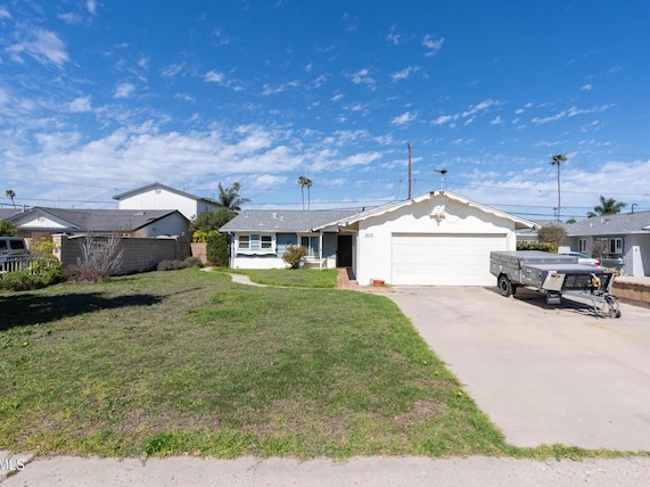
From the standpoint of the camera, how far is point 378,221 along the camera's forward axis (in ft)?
50.0

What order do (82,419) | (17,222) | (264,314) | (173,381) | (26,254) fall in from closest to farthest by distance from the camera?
(82,419)
(173,381)
(264,314)
(26,254)
(17,222)

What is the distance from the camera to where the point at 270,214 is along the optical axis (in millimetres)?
25698

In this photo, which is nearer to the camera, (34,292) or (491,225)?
(34,292)

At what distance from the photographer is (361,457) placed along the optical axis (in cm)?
294

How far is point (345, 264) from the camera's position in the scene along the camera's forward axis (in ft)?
80.0

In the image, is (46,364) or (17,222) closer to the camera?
(46,364)

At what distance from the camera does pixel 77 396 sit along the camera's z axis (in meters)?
4.08

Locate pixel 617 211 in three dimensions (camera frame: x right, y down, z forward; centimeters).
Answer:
(4113, -454, 4829)

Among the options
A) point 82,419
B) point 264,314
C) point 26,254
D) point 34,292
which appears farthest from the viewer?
point 26,254

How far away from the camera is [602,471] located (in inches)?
109

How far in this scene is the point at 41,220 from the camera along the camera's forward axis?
28.5 metres

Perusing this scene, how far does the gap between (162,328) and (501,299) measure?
994 cm

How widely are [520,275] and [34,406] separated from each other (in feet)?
38.3

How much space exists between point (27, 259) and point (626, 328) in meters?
19.1

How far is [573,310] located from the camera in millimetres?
9647

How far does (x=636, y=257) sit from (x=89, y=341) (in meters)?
28.1

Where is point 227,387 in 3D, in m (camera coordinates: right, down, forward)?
(-1.15, 1.70, 4.27)

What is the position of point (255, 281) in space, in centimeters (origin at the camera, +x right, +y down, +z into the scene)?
(-310, 172, 1620)

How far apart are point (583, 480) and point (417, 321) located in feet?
18.3

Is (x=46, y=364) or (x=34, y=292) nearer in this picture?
(x=46, y=364)

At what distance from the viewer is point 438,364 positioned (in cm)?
525

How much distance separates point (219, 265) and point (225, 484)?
2243cm
